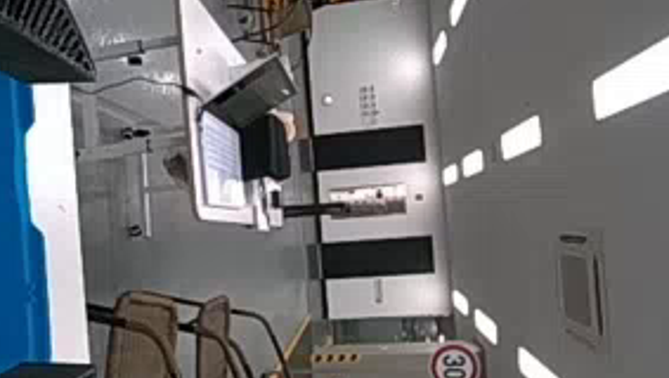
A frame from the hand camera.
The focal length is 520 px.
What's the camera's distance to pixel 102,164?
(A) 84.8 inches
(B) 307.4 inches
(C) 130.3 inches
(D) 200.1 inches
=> A
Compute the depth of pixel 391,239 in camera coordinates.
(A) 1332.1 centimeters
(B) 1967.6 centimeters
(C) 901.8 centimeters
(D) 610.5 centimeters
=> C
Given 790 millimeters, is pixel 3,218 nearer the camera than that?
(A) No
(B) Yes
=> B
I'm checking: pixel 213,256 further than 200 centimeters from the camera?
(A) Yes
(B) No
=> A
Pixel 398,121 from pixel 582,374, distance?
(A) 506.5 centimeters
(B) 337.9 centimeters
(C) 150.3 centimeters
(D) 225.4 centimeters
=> A
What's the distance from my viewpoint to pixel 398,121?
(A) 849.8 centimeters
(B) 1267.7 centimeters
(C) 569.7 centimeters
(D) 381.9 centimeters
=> A
